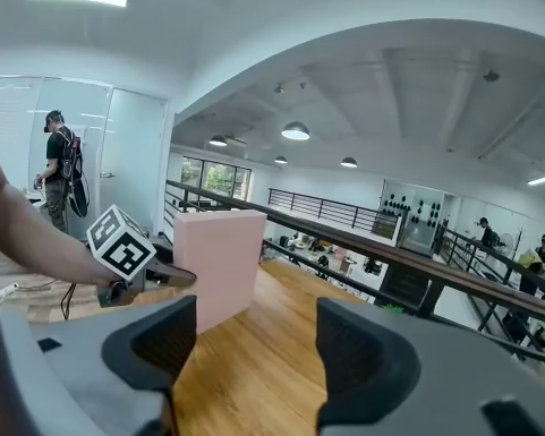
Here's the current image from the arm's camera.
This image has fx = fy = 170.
1. please estimate depth for the point at column 211, row 343
I need it in millimeters. Return JSON.
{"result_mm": 363}
2. what depth is the point at column 230, row 219 at
I need it in millimeters. Return JSON.
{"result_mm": 374}
3. What is the depth value of the point at column 142, row 244? I need it in millimeters. Return JSON.
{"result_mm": 202}
